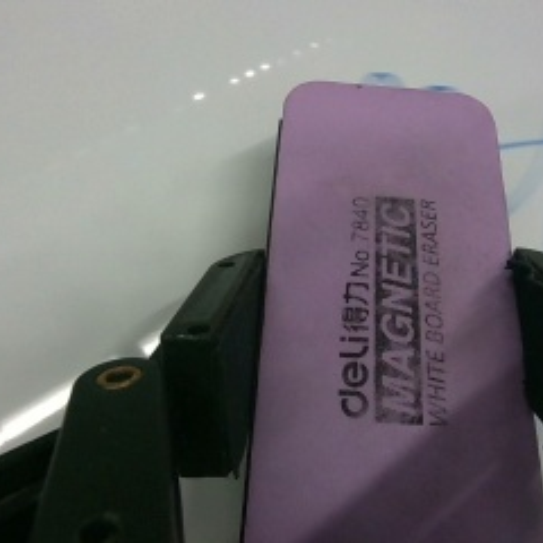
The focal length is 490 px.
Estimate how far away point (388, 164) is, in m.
0.10
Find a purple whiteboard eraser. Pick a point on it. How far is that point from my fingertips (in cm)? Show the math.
Where the fingertips would meet: pixel (383, 304), depth ~ 11.4 cm
Purple whiteboard eraser: pixel (397, 442), depth ~ 7.7 cm
Ahead = object depth - fingertip depth = 7.7 - 11.4 = -3.7 cm
Right of the fingertips ~ -0.1 cm
Down from the fingertips ~ 1.9 cm
Distance = sqrt(ahead**2 + right**2 + down**2) = sqrt((-3.7)**2 + (-0.1)**2 + 1.9**2) = 4.2 cm
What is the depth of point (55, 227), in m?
0.13
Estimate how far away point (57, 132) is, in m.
0.14
